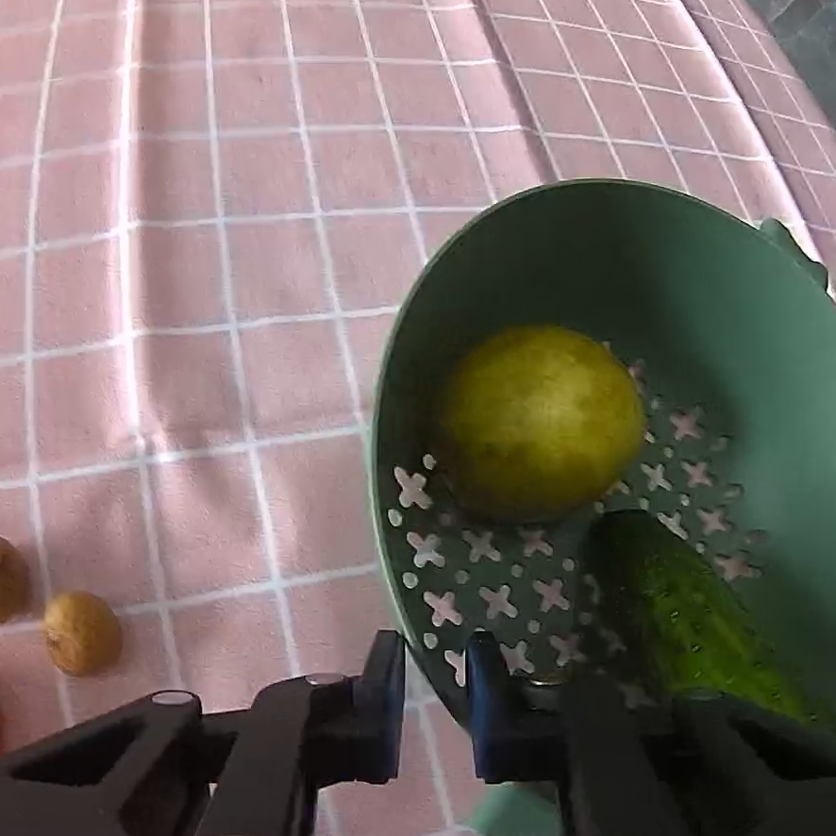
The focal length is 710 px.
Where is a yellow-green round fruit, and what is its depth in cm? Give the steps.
Position in the image: (542, 417)
Edge pixels: (493, 337), (578, 505)
Apparent span = sqrt((578 - 493)**2 + (505 - 337)**2) = 188 px
Physical span ~ 5.7 cm
Distance = focal length * physical span / apparent span = 710 * 5.7 / 188 = 21.5 cm
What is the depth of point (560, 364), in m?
0.20
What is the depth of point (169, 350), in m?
0.23
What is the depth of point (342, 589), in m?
0.23
